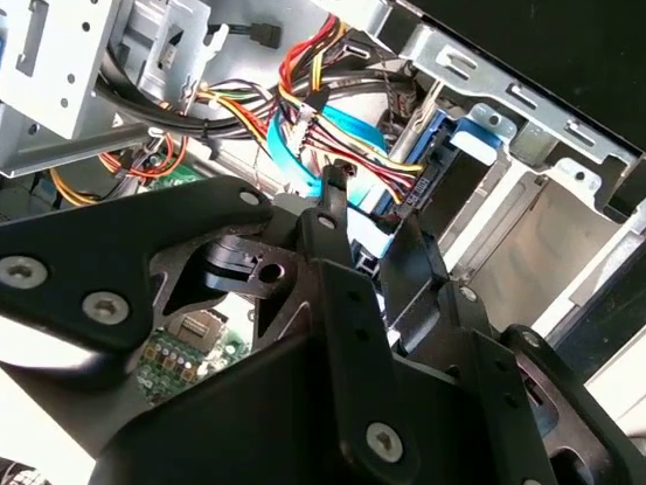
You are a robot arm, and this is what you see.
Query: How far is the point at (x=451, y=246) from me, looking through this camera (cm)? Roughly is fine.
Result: 18
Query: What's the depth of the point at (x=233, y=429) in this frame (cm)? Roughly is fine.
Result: 6
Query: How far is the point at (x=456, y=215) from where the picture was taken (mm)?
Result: 175
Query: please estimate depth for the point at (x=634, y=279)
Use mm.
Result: 149
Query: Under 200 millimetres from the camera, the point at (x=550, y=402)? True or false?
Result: True.
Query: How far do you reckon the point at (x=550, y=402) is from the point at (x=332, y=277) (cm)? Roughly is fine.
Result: 6
